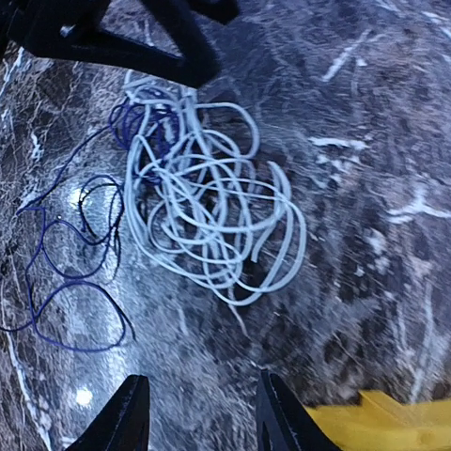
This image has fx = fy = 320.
the yellow bin near (410, 431) offset from fingertips (centimetres) = 13.0 to the right / 9.0 down / 1.2 forward
